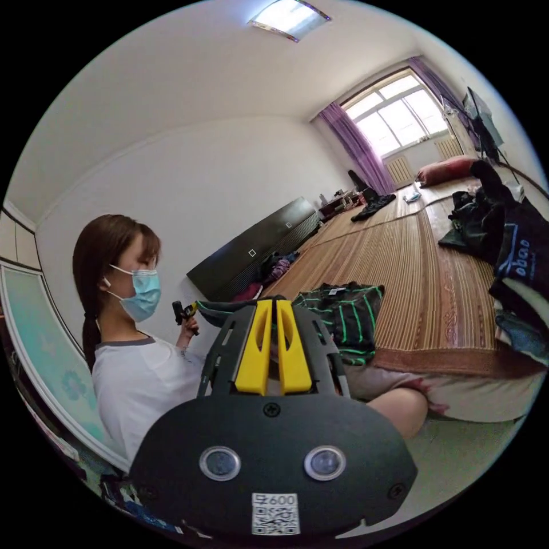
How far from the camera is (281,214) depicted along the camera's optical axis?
284.8cm

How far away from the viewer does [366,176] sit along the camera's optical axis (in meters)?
4.119

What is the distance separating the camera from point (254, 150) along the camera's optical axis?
8.909 feet

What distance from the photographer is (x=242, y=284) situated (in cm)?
230.1

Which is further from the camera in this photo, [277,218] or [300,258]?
[277,218]

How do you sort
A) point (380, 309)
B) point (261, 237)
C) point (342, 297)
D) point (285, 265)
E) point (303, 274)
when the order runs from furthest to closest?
point (261, 237) > point (285, 265) > point (303, 274) > point (342, 297) > point (380, 309)

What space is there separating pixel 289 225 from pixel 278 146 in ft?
7.038

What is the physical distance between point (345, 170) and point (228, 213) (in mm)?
4598

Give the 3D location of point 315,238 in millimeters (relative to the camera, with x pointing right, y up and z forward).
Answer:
(702, 686, 2513)

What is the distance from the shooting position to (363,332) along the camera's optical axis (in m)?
0.617

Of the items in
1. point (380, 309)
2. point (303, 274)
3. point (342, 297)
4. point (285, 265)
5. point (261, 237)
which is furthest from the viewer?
point (261, 237)

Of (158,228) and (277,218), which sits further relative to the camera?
(277,218)

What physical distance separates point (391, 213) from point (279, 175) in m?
2.471

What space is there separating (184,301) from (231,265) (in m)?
0.838

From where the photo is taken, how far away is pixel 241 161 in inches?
100.44

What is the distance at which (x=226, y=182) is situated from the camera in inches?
94.68

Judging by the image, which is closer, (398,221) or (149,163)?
(398,221)

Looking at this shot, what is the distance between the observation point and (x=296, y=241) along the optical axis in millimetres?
2854

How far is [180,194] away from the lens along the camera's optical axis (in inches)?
79.74

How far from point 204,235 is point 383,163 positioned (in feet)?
18.132

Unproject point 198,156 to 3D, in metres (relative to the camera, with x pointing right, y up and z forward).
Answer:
(-1.284, 2.153, 2.156)

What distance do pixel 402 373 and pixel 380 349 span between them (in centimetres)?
14.0

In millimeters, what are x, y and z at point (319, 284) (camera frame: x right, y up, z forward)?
(372, -31, 1238)
